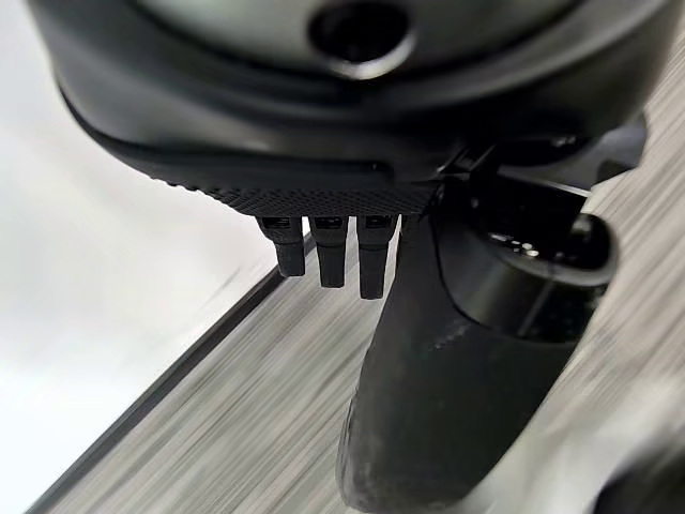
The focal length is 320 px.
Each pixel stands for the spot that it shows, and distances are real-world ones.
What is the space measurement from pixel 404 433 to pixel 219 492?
22.32 inches

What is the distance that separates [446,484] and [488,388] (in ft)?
0.12

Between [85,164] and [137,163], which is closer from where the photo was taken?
[137,163]

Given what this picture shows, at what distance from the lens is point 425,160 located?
0.06 metres

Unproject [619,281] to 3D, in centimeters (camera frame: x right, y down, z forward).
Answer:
(45.7, 2.0, 56.8)

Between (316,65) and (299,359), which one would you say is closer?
(316,65)

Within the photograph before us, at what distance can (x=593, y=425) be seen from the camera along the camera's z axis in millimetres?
519

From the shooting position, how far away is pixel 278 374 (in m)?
0.54

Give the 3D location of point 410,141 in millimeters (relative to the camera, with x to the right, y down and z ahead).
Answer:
(9, -22, 57)

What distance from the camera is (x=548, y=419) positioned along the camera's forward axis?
521mm

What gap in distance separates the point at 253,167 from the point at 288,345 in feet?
1.70

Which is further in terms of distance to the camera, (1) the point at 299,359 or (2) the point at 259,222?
(1) the point at 299,359

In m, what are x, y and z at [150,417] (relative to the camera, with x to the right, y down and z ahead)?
(-0.340, 0.241, 0.532)

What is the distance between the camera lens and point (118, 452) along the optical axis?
1.709ft

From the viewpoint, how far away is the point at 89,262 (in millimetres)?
285

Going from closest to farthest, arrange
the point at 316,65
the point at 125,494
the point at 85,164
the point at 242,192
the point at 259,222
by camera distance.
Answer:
the point at 316,65, the point at 242,192, the point at 259,222, the point at 85,164, the point at 125,494

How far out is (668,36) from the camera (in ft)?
0.21

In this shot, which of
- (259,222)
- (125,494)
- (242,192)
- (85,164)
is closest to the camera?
(242,192)

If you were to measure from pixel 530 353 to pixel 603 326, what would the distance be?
0.63 m

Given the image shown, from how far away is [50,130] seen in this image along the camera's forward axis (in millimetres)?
199

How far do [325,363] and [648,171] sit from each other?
693 mm

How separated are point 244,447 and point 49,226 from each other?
16.75 inches

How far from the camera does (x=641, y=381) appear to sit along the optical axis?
0.53 m
